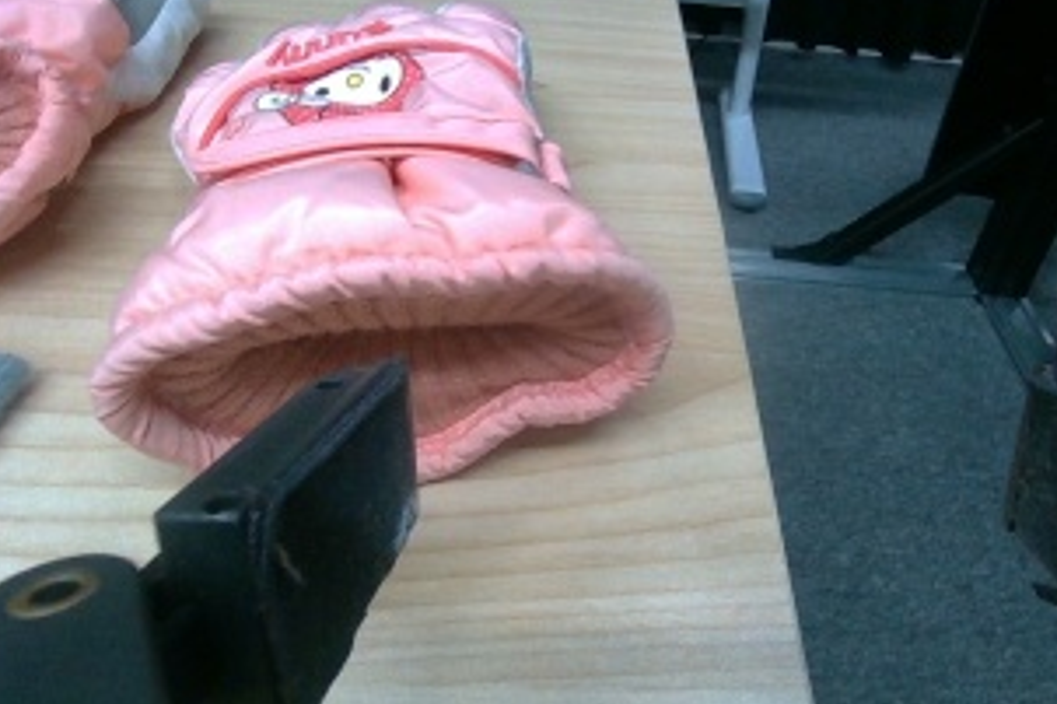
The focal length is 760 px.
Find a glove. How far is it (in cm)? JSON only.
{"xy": [386, 236], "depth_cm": 12.5}
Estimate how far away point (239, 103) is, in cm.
18.9
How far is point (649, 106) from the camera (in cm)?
29.8
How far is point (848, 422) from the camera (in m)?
1.02
